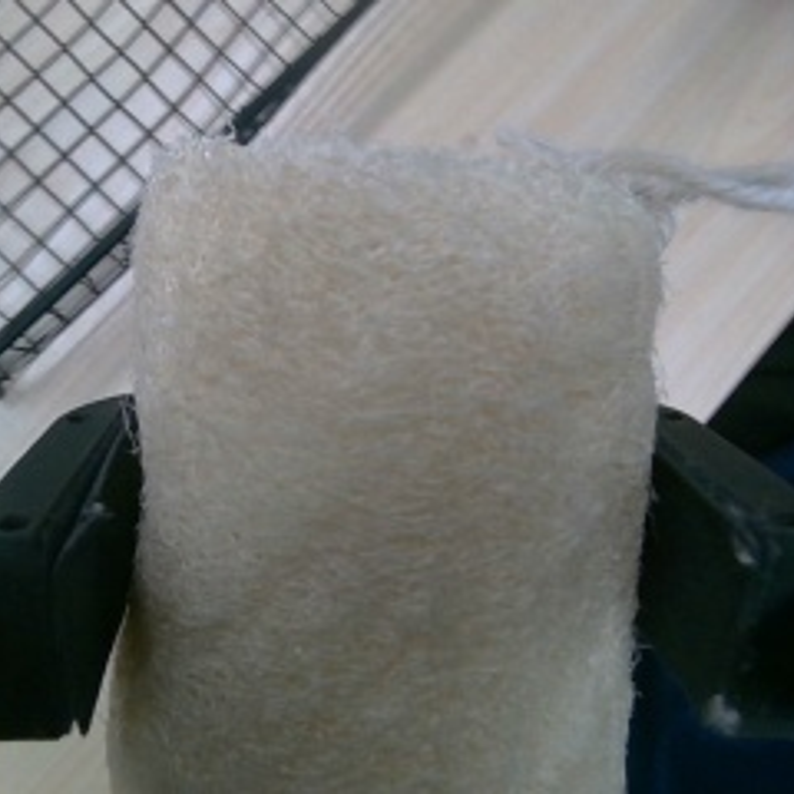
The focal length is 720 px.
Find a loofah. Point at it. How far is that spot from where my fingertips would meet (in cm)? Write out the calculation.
Where the fingertips would meet: pixel (359, 445), depth ≈ 11.4 cm
Loofah: pixel (398, 299), depth ≈ 7.0 cm
Forward = object depth - fingertip depth = 7.0 - 11.4 = -4.4 cm
Right of the fingertips ≈ 0.0 cm
Down from the fingertips ≈ -1.7 cm
Straight-line distance = √(forward² + right² + down²) = √((-4.4)² + 0.0² + (-1.7)²) = 4.7 cm
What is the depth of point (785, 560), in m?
0.066
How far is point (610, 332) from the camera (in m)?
0.074
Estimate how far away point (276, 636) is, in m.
0.075
